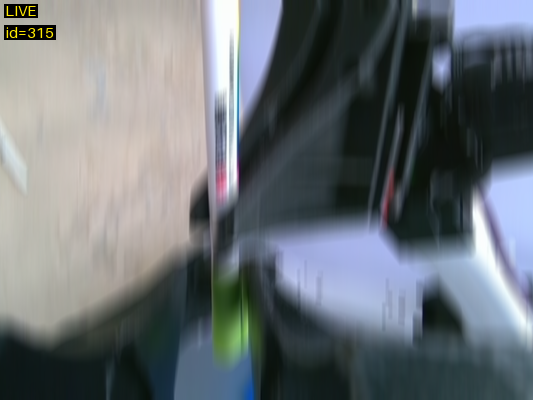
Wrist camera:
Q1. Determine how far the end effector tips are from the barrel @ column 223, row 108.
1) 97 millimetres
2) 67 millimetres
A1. 2

